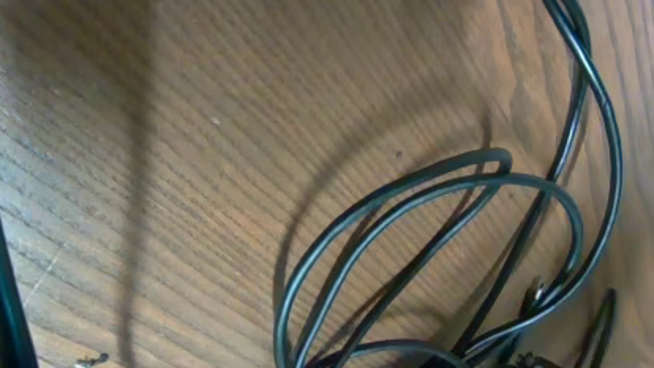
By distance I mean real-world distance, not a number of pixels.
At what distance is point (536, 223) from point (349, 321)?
0.115 metres

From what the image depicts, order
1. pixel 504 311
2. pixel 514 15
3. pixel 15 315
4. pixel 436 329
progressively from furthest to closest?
1. pixel 504 311
2. pixel 436 329
3. pixel 514 15
4. pixel 15 315

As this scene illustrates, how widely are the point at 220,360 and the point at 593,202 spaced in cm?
22.0

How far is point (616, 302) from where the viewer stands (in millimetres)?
363

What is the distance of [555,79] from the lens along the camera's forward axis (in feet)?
0.761

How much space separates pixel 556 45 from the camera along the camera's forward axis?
0.732 feet

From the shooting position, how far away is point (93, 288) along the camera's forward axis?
15.4cm

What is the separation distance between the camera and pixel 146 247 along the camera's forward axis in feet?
0.520

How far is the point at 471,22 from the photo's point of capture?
0.634ft

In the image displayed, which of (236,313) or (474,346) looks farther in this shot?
(474,346)

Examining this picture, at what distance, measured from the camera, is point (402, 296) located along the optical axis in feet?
0.778

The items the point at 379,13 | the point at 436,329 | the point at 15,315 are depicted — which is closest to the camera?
the point at 15,315

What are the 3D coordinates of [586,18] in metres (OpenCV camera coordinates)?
(0.109, -0.070, 0.227)

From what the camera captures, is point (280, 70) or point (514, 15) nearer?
point (280, 70)

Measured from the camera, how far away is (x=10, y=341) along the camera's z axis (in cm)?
7.2

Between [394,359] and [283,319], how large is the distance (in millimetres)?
84

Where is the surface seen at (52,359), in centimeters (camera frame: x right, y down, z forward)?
(-8.8, 5.6, 15.6)

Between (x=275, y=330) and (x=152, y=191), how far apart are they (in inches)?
3.15

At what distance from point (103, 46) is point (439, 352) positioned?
0.704ft

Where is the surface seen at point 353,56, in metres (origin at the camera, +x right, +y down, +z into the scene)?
(0.008, -0.042, 0.171)

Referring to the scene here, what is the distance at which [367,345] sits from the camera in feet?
0.773

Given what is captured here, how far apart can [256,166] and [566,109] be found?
0.156m

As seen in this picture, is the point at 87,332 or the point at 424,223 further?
the point at 424,223
